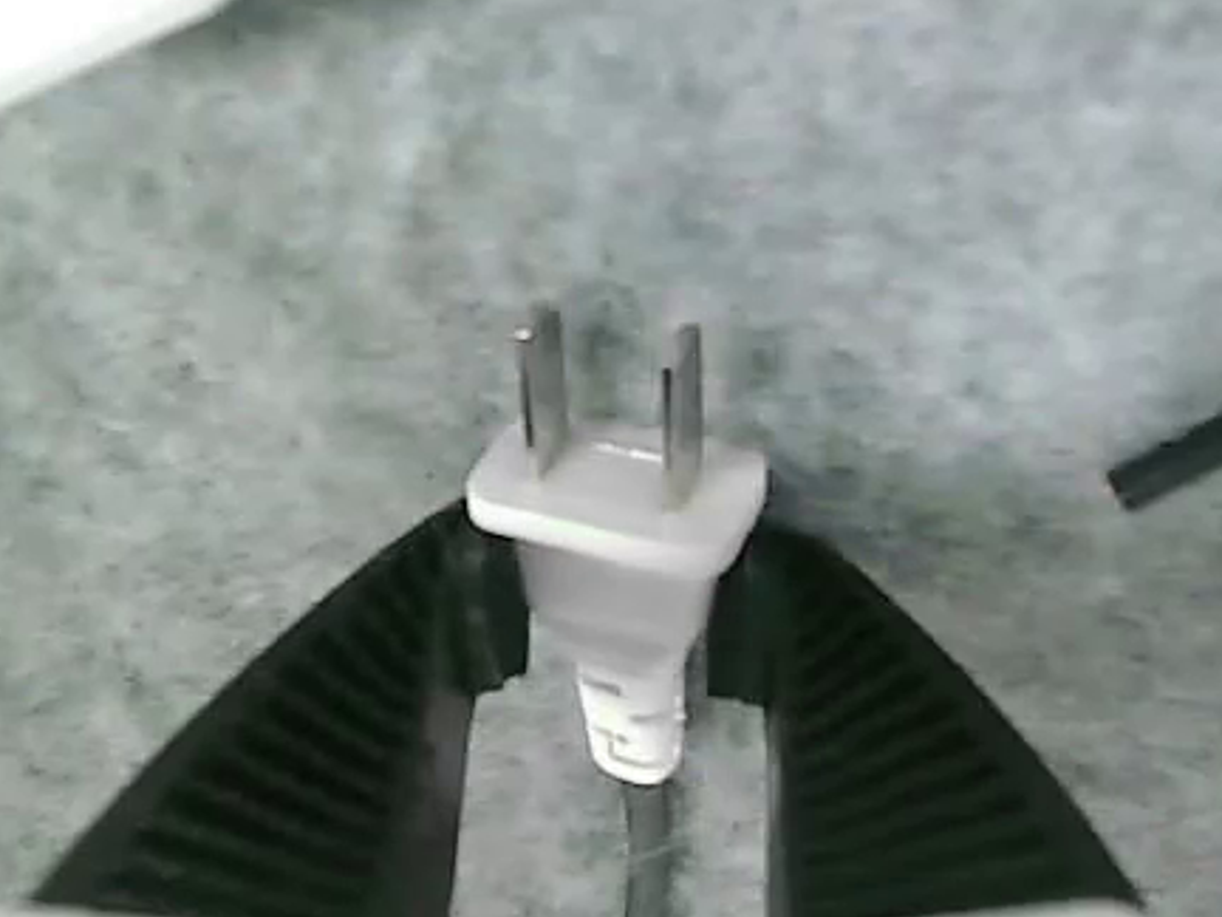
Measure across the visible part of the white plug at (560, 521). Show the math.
Physical size ≈ 2.2 cm
Edges: (468, 492), (721, 573)
Size in the image = sqrt((721 - 468)^2 + (573 - 492)^2) = 266 px
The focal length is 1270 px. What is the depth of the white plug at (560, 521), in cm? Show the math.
Depth = focal length * physical size / size in the image = 1270 * 2.2 / 266 = 10.5 cm
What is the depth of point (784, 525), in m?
0.11
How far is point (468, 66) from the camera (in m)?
0.10
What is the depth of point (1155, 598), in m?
0.11
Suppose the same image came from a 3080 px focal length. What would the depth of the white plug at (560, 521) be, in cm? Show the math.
Depth = focal length * physical size / size in the image = 3080 * 2.2 / 266 = 25.5 cm
